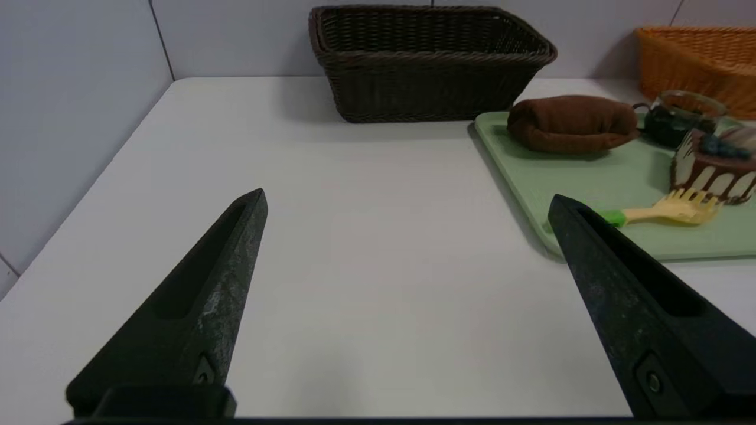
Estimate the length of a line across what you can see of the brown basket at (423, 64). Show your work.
Actual size ≈ 26.0 cm
Opposite edges: (320, 63), (548, 63)
Size in pixels = 548 − 320 = 228 px
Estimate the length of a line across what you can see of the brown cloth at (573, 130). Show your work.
Actual size ≈ 6.4 cm
Opposite edges: (573, 95), (573, 153)
Size in pixels = 153 − 95 = 58 px
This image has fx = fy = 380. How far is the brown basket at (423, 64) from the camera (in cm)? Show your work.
Distance from the camera = focal length × actual size / size in pixels = 380 × 26.0 / 228 = 43.3 cm
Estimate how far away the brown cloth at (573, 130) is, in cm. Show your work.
Distance from the camera = focal length × actual size / size in pixels = 380 × 6.4 / 58 = 41.9 cm
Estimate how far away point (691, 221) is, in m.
0.355
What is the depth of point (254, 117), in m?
0.497
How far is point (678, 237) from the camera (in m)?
0.347
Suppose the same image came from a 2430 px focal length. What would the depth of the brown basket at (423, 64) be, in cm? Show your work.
Distance from the camera = focal length × actual size / size in pixels = 2430 × 26.0 / 228 = 277.1 cm
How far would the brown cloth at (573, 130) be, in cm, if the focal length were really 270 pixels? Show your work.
Distance from the camera = focal length × actual size / size in pixels = 270 × 6.4 / 58 = 29.8 cm
